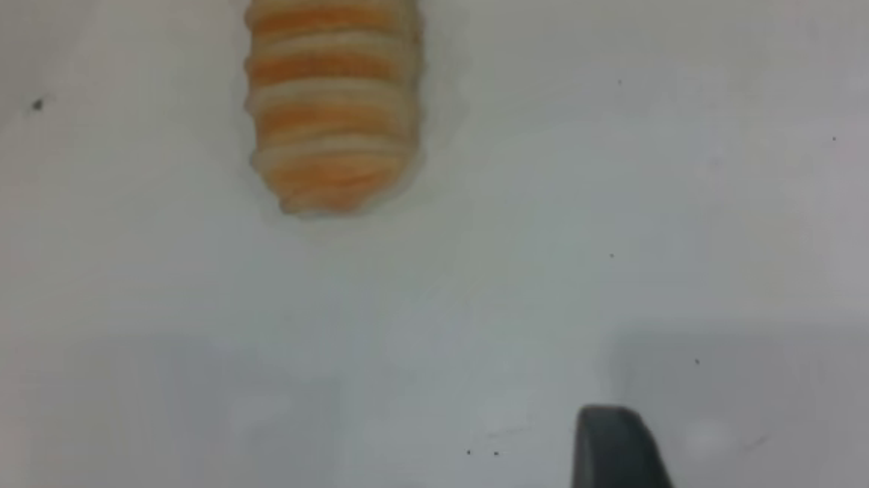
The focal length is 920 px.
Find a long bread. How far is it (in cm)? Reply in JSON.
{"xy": [330, 43], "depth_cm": 32.1}
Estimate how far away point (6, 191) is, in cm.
37.7
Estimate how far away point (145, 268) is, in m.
0.362
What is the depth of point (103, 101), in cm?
37.6
